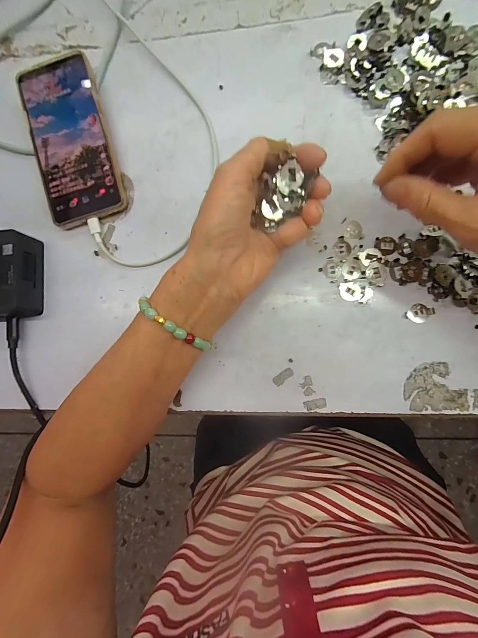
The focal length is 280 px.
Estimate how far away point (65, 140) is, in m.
0.263
